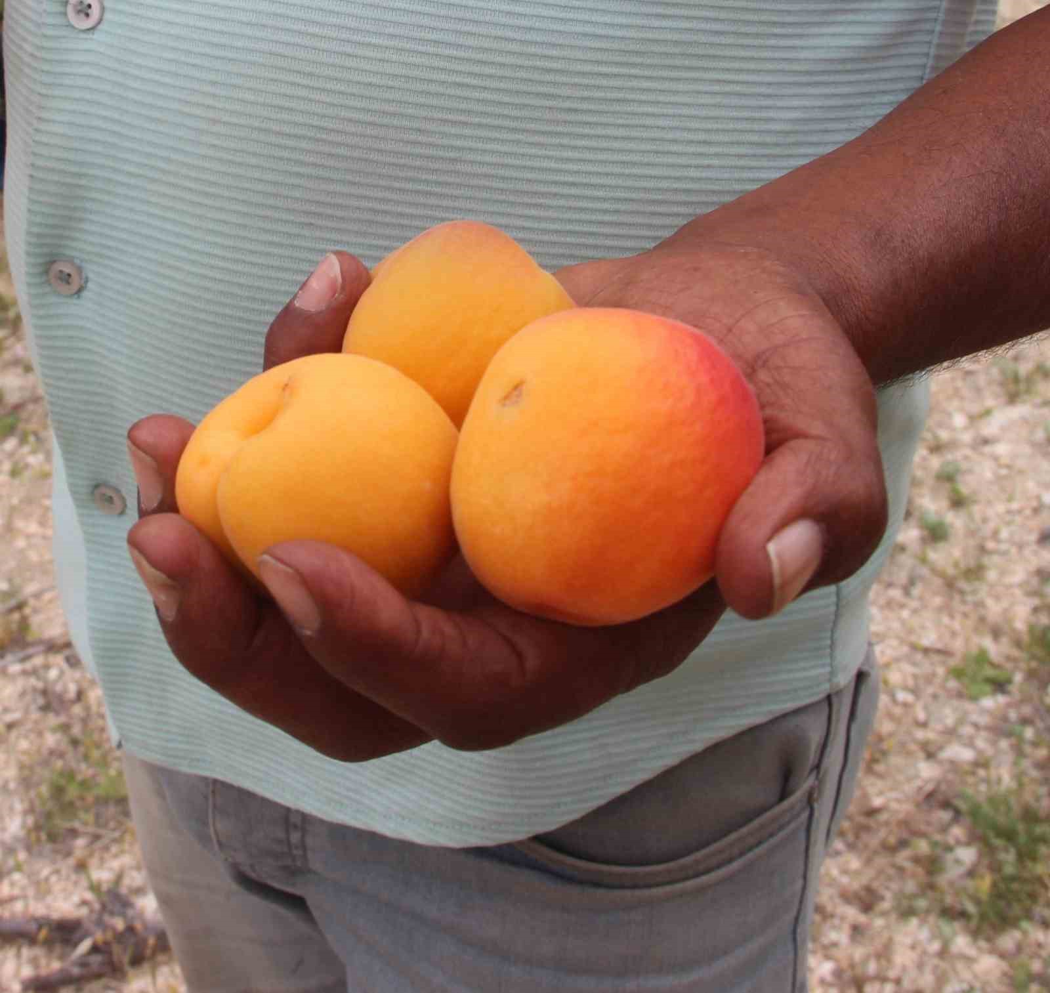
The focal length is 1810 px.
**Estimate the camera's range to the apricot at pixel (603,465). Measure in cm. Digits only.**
32.8

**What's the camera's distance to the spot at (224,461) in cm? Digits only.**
35.2

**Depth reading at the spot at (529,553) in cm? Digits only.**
33.1

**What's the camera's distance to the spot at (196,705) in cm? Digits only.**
44.8

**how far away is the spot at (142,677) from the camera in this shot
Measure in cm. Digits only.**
45.8

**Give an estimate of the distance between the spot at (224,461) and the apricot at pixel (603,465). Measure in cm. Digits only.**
7.7

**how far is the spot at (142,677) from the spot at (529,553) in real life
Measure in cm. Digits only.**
16.4

